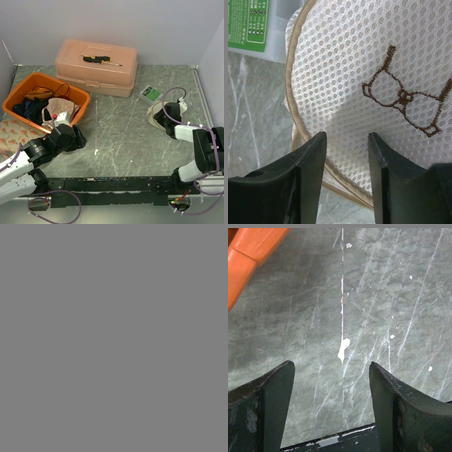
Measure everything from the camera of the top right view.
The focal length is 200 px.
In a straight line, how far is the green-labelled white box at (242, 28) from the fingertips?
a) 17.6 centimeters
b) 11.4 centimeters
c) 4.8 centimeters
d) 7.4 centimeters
b) 11.4 centimeters
